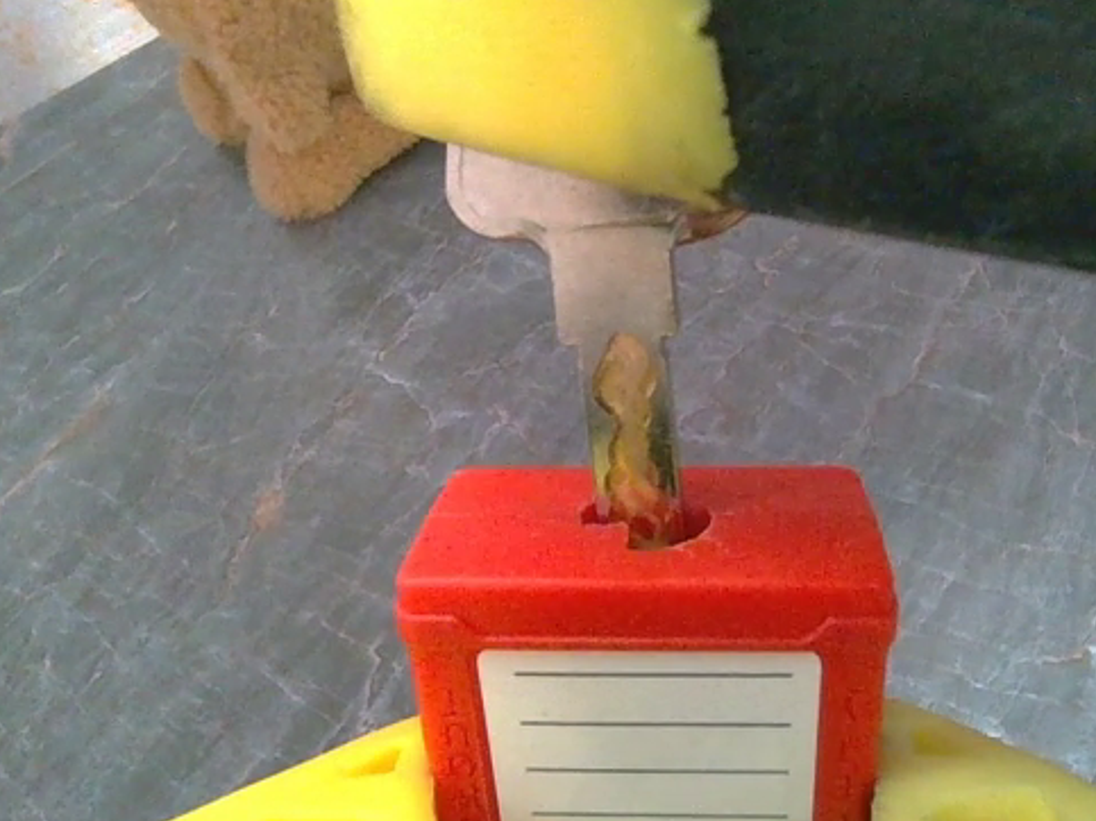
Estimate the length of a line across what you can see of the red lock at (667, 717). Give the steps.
True size ~ 3.7 cm
Opposite edges: (423, 717), (879, 717)
Size in the image = 879 - 423 = 456 px
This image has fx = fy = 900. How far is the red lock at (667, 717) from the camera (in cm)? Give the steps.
Distance = focal length * true size / size in the image = 900 * 3.7 / 456 = 7.3 cm
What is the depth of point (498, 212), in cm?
7.0
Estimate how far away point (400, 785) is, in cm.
7.4
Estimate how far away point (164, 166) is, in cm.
43.0
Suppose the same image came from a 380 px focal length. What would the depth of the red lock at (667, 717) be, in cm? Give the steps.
Distance = focal length * true size / size in the image = 380 * 3.7 / 456 = 3.1 cm
